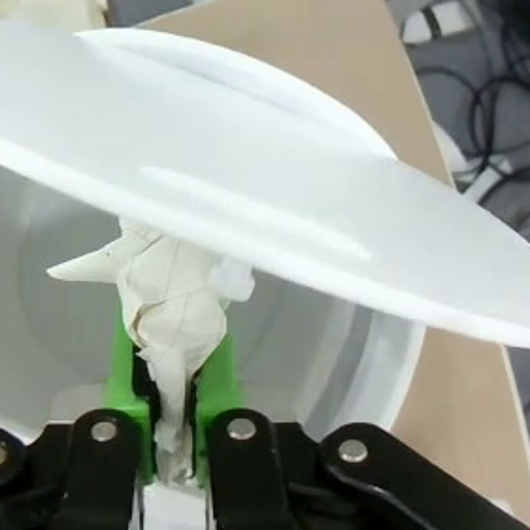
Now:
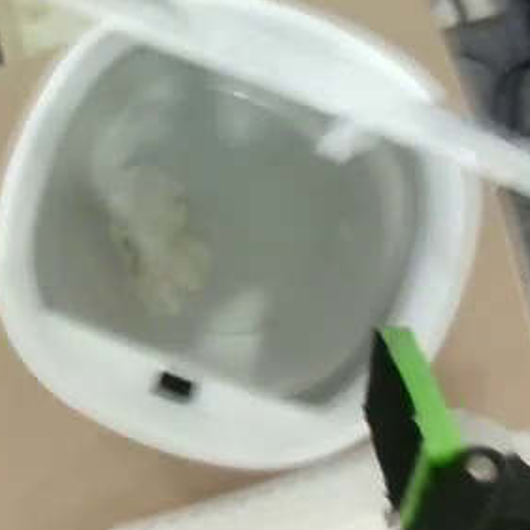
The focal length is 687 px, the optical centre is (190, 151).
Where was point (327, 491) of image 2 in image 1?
out of view
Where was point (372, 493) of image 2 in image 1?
out of view
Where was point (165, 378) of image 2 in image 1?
hidden
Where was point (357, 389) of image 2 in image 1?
hidden
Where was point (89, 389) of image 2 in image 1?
out of view
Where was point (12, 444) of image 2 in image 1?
out of view
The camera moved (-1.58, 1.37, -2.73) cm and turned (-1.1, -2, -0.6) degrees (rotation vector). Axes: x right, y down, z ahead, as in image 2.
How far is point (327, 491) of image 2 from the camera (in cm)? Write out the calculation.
Match in image 1: out of view, so can't triangulate
Depth by eye ≈ 31.8 cm
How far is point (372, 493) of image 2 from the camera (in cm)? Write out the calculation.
Match in image 1: out of view, so can't triangulate
Depth by eye ≈ 31.7 cm
